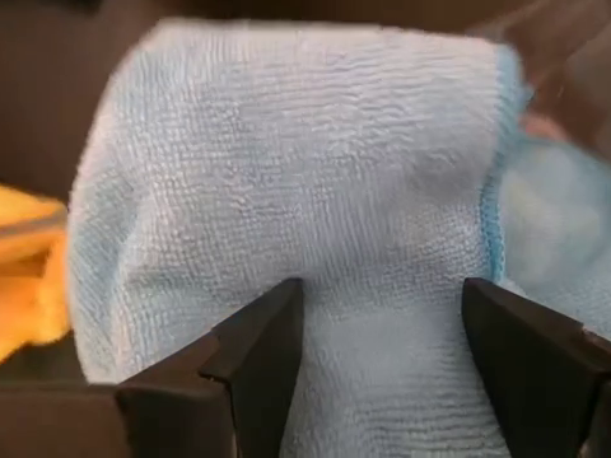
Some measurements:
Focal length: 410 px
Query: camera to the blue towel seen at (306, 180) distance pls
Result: It's roughly 10.1 centimeters from the lens.
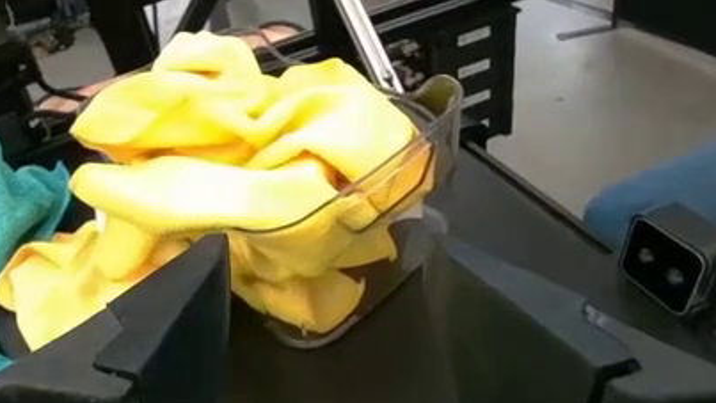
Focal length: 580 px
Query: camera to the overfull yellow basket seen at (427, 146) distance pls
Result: It's roughly 32.3 centimeters from the lens.
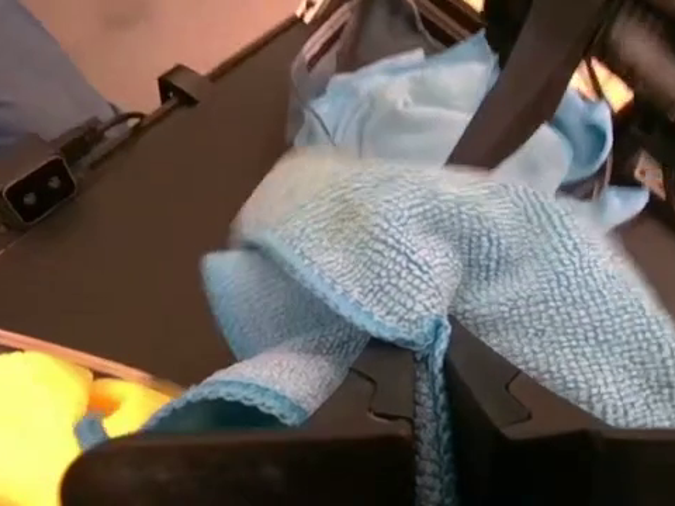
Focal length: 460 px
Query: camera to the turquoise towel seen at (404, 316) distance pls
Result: It's roughly 8.9 centimeters from the lens.
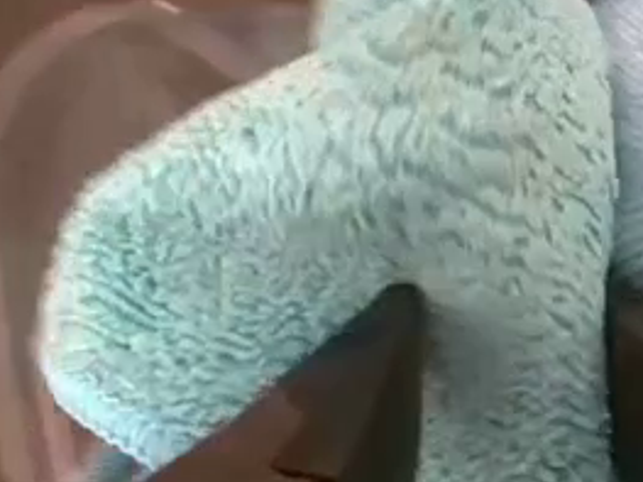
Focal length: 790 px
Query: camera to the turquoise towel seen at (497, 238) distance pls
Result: It's roughly 9.4 centimeters from the lens.
